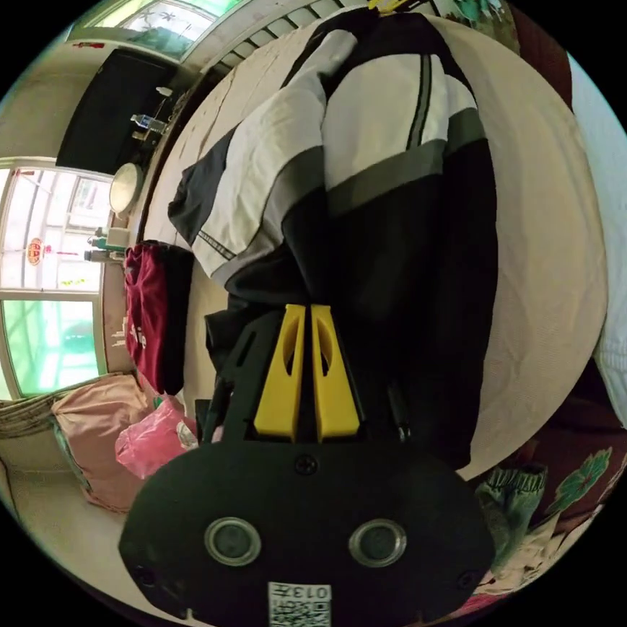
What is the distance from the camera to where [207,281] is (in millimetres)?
395

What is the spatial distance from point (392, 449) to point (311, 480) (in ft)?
0.083

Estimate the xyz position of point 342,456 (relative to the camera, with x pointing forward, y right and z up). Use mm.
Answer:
(49, 8, -40)

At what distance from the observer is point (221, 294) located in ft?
1.195

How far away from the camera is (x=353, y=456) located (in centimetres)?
4.9

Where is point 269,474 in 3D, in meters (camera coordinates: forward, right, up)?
(0.044, -0.012, -0.044)

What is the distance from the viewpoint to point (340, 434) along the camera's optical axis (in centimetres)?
6.1

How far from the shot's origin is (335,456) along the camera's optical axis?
0.049 m

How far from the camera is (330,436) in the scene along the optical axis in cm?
6.1

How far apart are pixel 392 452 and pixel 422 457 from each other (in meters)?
0.010

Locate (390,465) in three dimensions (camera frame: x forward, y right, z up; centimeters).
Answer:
(4.6, 2.2, -4.3)

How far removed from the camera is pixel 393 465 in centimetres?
4.6

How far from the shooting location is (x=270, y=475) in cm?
4.4

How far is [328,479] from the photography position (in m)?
0.043
